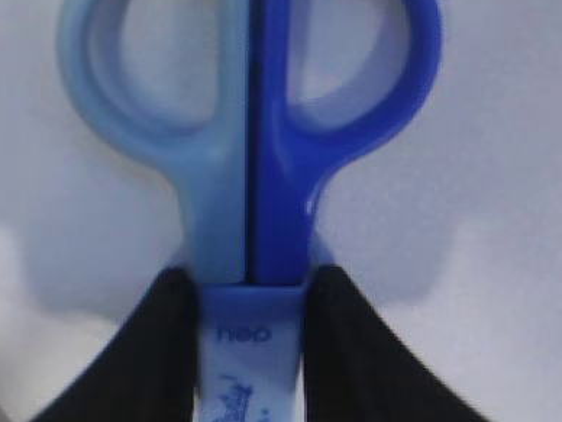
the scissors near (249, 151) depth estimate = 10 cm
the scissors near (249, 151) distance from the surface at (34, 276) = 4 cm
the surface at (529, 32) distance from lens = 10 cm
